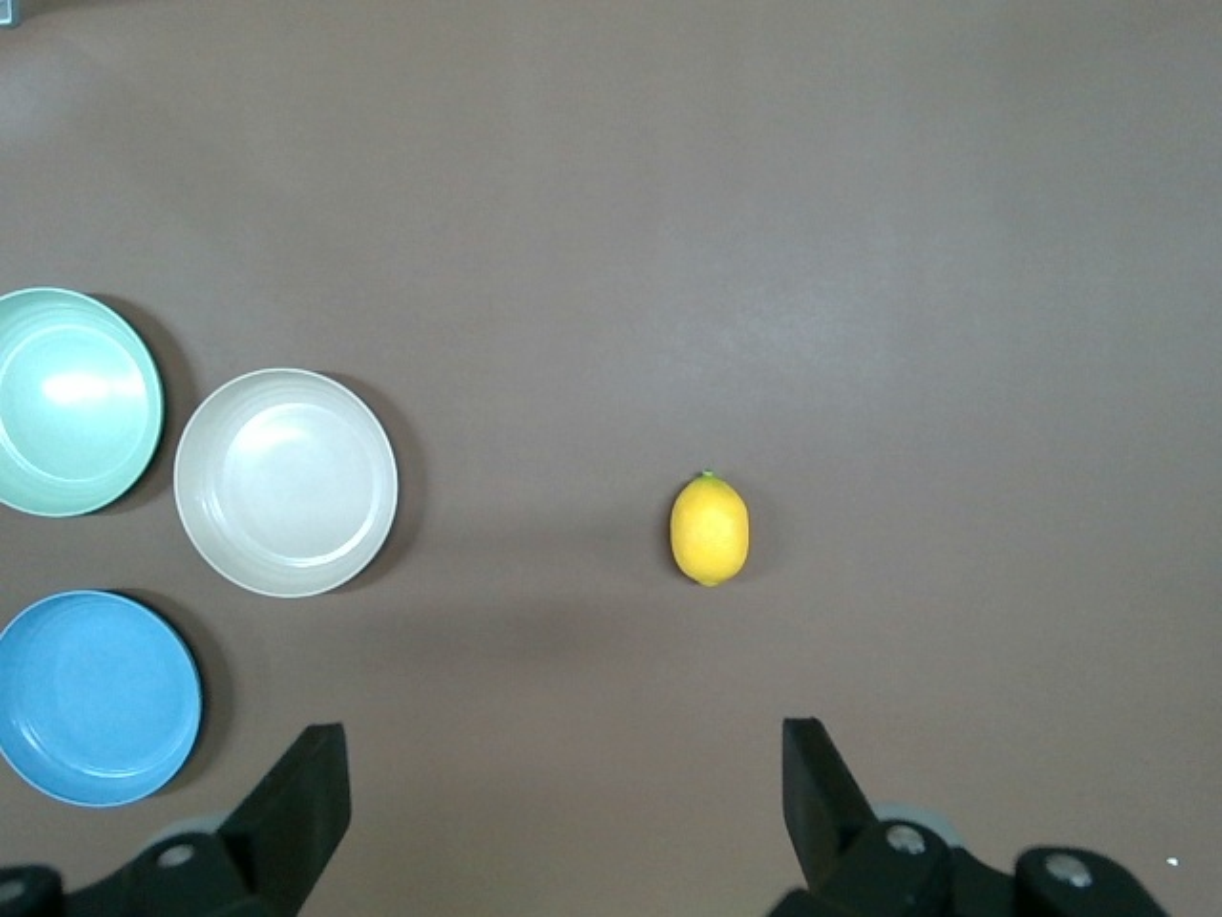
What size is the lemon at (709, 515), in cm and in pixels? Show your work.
Physical span ≈ 9.2 cm
Edges: (709, 470), (709, 585)
Span in pixels = 585 - 470 = 115 px
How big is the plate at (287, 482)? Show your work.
Physical span ≈ 19.7 cm
Edges: (285, 369), (285, 597)
Span in pixels = 597 - 369 = 228 px
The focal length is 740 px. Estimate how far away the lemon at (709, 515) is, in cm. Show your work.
Distance from the camera = focal length * physical span / span in pixels = 740 * 9.2 / 115 = 59.2 cm
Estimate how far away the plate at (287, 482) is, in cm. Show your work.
Distance from the camera = focal length * physical span / span in pixels = 740 * 19.7 / 228 = 63.9 cm
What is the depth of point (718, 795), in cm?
65.0
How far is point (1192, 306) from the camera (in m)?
0.597
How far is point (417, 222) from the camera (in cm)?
62.9
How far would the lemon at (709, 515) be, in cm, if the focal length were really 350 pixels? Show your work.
Distance from the camera = focal length * physical span / span in pixels = 350 * 9.2 / 115 = 28.0 cm
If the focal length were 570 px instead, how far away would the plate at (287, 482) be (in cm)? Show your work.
Distance from the camera = focal length * physical span / span in pixels = 570 * 19.7 / 228 = 49.2 cm
